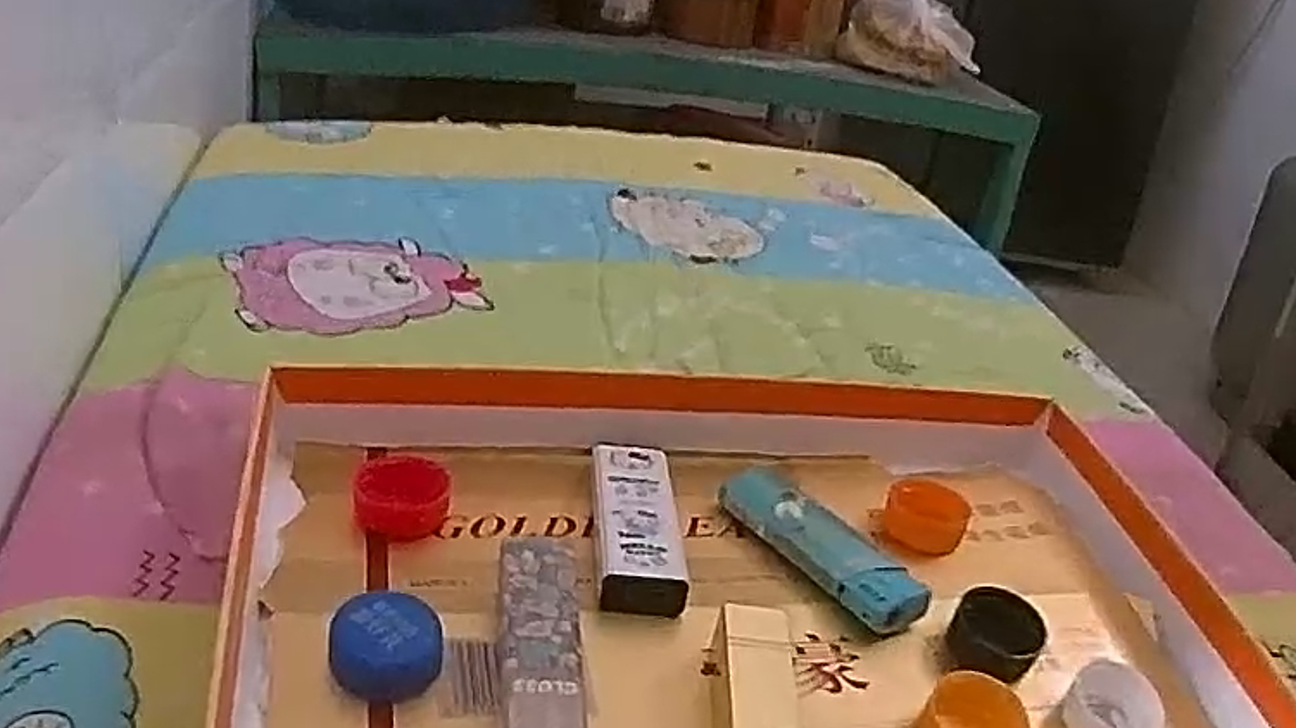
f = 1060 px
If this photo were flipped top to bottom, would the blue bottle cap near x=387, y=647 appear to the right or left of the teal lighter?
left
From the camera's viewpoint, would 'go right of the teal lighter' be a good hint for finding the blue bottle cap near x=387, y=647?
no
If you slide a sheet of paper down over the printed photo from its top edge, which of the blue bottle cap near x=387, y=647 or the teal lighter gets hidden first?
the teal lighter
